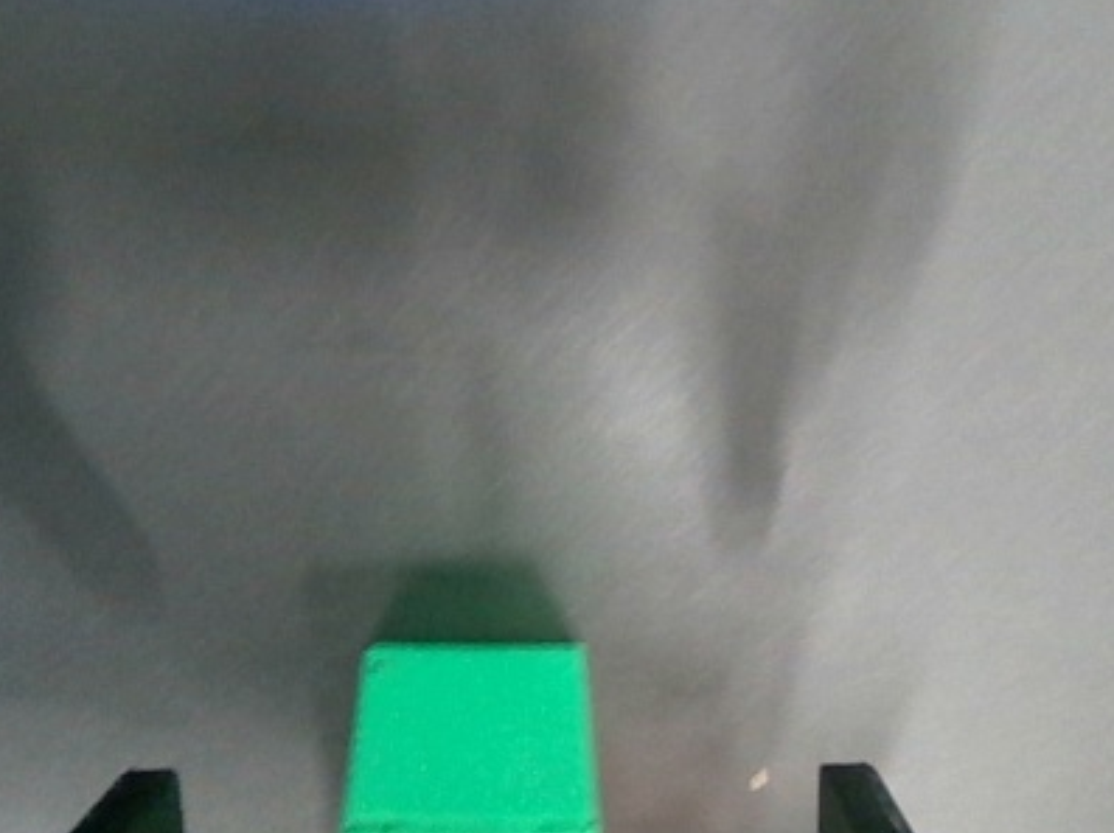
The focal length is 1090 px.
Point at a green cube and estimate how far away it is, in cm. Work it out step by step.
Position in the image: (472, 809)
Edge pixels: (346, 807), (596, 807)
Span in pixels = 596 - 346 = 250 px
Real span: about 3.4 cm
Distance = focal length * real span / span in pixels = 1090 * 3.4 / 250 = 14.8 cm
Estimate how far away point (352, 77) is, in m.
0.120
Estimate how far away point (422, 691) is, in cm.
16.4
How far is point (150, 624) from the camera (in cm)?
16.7
